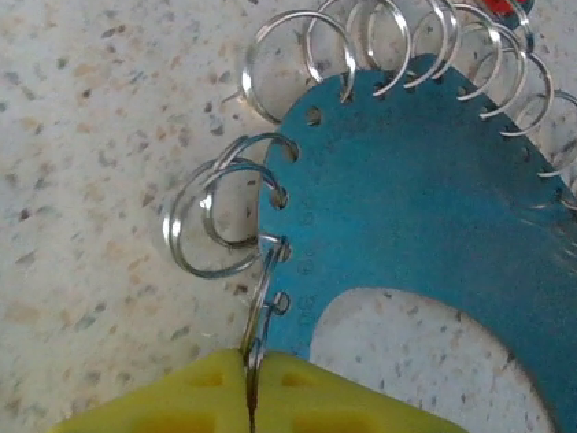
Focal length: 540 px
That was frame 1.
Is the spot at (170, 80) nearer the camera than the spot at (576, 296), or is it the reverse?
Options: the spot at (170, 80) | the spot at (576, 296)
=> the spot at (170, 80)
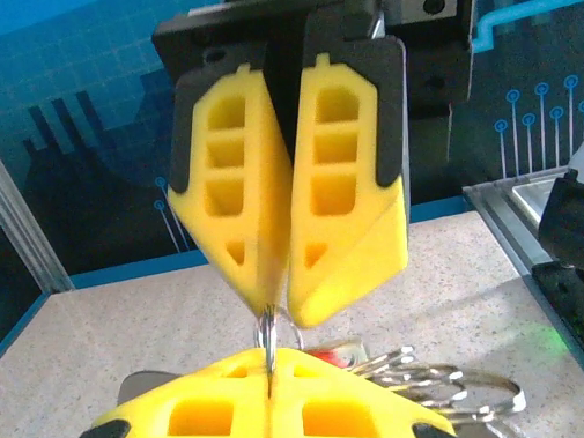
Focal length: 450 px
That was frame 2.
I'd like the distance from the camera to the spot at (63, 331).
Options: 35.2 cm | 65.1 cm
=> 65.1 cm
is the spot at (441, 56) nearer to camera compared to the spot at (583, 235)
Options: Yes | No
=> Yes
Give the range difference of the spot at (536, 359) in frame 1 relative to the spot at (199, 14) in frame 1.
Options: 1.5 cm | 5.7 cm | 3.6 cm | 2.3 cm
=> 5.7 cm
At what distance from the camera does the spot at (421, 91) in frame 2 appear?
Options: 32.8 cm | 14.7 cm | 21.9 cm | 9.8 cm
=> 14.7 cm
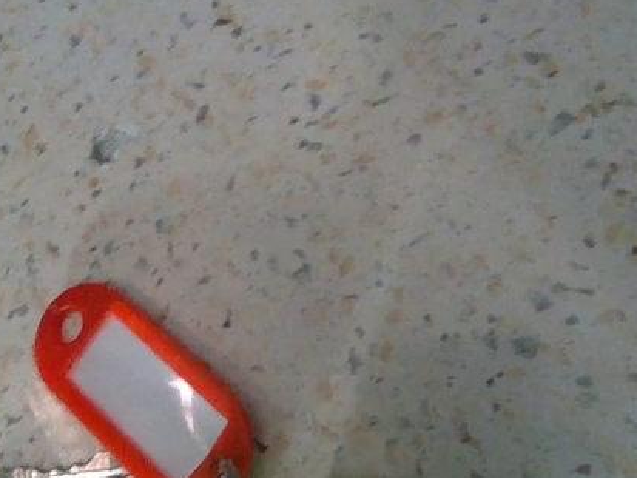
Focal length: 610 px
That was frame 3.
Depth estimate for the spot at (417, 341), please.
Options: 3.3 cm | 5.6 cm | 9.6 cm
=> 9.6 cm
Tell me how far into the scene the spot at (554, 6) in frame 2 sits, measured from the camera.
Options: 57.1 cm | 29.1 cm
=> 57.1 cm
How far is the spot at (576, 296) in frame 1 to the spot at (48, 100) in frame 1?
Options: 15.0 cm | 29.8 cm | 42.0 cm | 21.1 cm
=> 15.0 cm
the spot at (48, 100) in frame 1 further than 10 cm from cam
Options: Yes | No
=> No
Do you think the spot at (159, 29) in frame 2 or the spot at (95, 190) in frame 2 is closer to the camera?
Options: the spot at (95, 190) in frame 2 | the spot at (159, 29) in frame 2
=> the spot at (159, 29) in frame 2
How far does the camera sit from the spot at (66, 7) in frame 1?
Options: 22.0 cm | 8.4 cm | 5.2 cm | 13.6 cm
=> 8.4 cm
